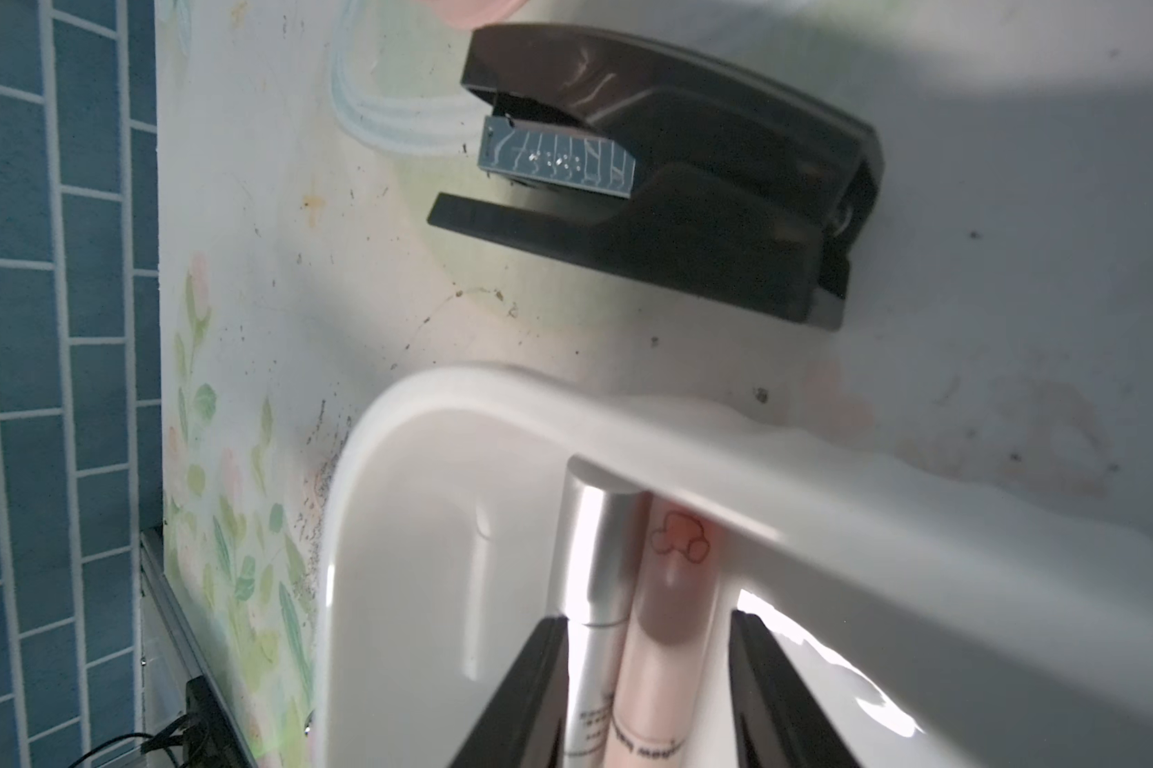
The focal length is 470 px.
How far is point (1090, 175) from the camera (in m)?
0.07
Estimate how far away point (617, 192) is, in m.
0.10
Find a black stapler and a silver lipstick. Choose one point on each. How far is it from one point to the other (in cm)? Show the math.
Black stapler: at (743, 172), depth ≈ 8.1 cm
Silver lipstick: at (605, 593), depth ≈ 9.7 cm
Offset in the image plane ≈ 8.0 cm
Depth offset = 9.7 − 8.1 = 1.6 cm
Total distance = √(offset in the image plane² + depth offset²) = √(8.0² + 1.6²) = 8.2 cm
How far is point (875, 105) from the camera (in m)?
0.09
